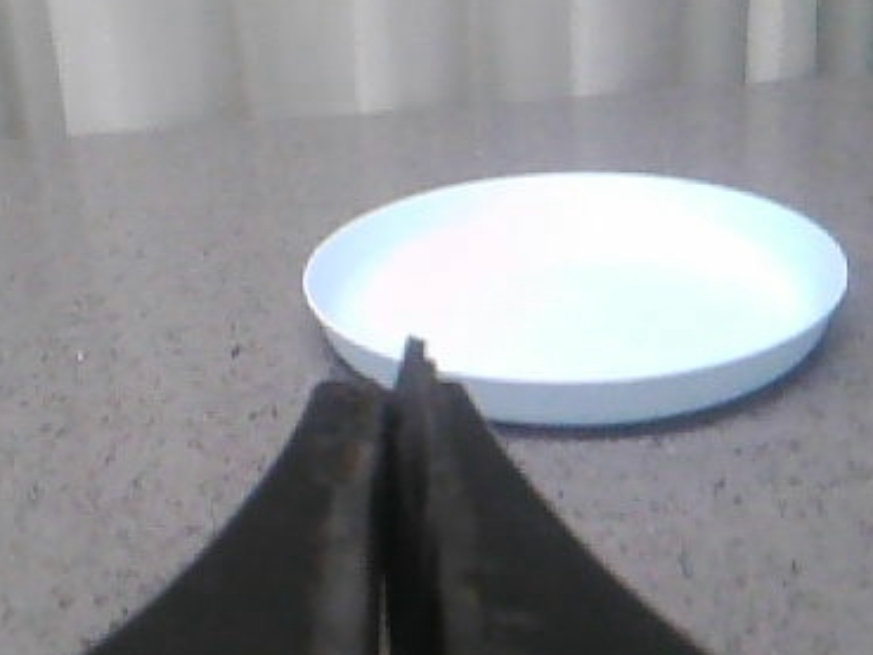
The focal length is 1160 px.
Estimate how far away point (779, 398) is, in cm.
34.5
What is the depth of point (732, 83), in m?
0.737
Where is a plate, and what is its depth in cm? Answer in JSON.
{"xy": [590, 299], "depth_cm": 42.4}
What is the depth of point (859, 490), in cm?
29.6
